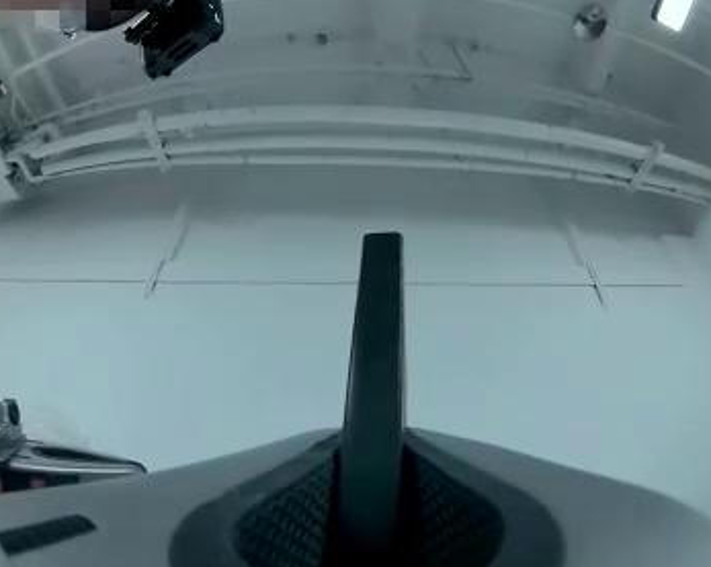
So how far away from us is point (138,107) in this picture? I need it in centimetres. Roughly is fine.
175 cm
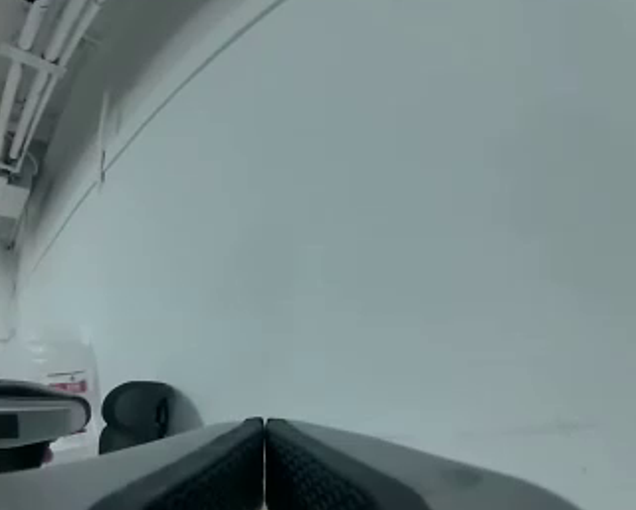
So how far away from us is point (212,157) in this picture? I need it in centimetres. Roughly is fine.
74 cm
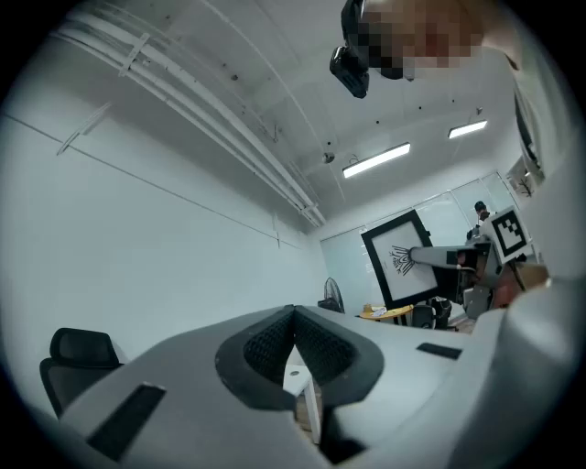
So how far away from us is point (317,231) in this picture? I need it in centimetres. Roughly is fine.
320 cm
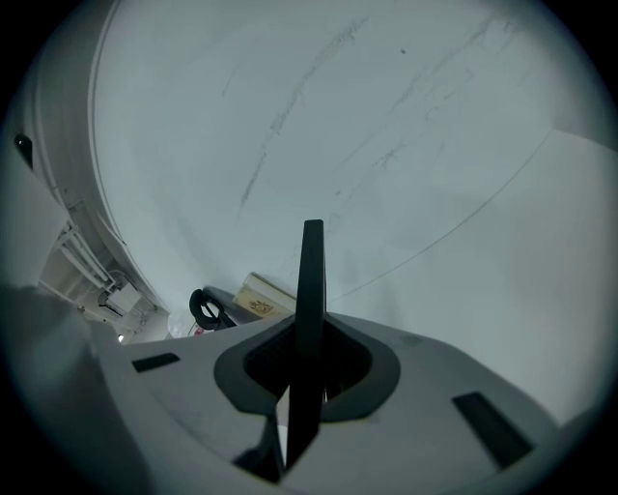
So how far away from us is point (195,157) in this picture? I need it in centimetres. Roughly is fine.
20 cm
